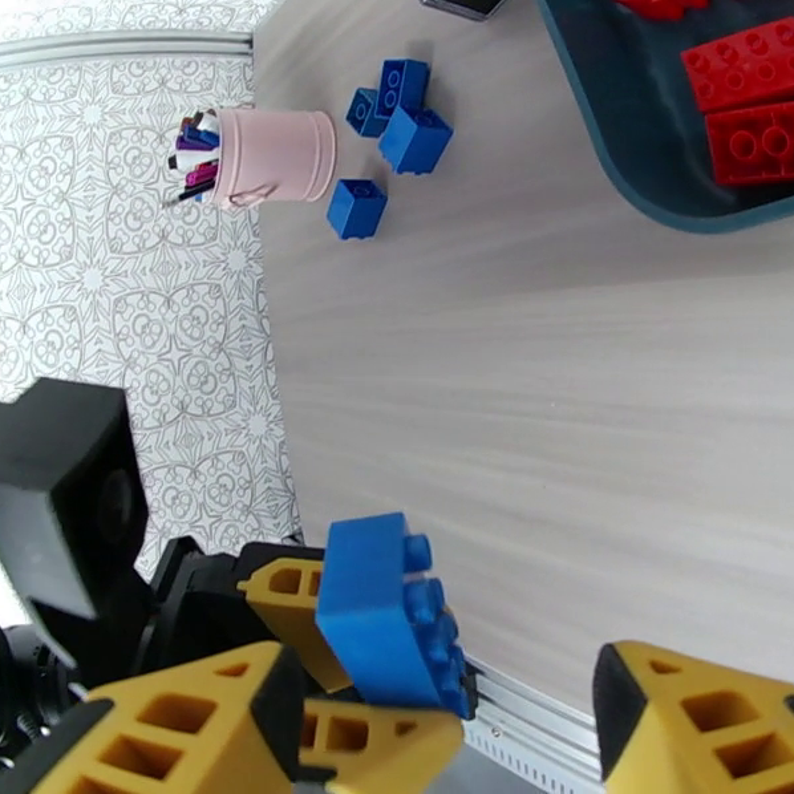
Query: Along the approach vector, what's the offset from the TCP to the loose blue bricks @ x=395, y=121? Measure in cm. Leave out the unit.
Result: 34
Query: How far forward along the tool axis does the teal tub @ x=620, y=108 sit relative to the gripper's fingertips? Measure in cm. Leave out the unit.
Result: 19
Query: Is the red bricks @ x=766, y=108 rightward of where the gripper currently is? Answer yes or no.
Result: yes
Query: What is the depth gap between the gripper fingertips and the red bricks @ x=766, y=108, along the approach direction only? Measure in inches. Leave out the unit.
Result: 6
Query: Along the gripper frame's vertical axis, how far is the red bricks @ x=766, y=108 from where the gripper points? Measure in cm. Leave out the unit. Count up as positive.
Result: 11
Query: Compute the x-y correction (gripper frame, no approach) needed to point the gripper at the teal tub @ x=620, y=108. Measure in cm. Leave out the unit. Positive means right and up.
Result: 7, 10
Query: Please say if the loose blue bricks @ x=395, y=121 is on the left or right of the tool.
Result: left
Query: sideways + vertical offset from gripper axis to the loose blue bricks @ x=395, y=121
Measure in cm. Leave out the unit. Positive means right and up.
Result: -4, 9
